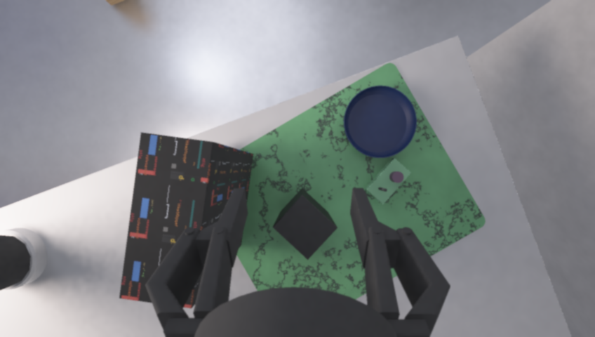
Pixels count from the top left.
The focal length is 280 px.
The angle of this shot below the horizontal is 89 degrees.
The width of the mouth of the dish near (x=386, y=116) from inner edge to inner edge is 10.5 cm.
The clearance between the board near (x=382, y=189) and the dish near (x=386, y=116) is 0.5 cm.
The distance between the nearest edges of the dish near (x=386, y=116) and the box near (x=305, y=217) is 9.7 cm.
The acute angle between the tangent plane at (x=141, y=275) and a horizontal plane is 0 degrees.
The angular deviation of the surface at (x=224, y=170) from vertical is 0 degrees.
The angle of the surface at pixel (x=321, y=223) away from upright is 90 degrees.
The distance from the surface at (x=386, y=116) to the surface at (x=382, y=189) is 11.5 cm.
